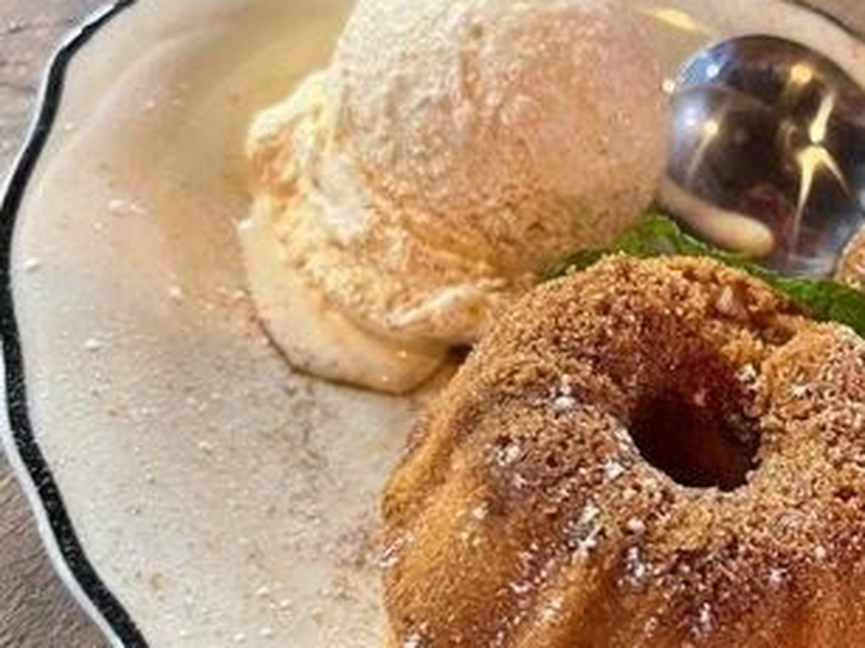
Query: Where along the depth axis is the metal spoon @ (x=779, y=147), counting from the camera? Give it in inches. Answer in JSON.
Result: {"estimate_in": 17.8}
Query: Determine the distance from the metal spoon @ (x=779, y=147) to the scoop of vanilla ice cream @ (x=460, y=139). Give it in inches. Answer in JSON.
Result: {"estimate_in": 3.1}
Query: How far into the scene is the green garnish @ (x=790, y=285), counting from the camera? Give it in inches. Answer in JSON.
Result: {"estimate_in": 14.8}
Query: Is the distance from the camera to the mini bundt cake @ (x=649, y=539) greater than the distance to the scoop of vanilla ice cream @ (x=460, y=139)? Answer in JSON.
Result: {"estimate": false}
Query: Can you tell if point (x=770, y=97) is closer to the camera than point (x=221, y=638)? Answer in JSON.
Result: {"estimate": false}
